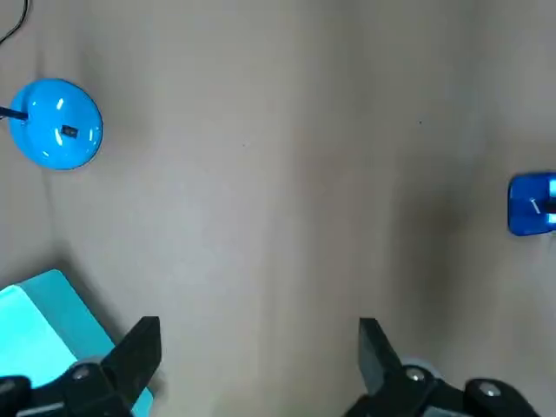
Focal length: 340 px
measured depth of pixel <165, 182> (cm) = 57
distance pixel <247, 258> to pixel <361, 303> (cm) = 23
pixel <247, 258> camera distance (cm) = 60
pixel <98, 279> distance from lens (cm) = 59
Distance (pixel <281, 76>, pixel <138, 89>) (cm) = 23
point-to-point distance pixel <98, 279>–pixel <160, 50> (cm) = 40
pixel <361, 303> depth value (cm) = 62
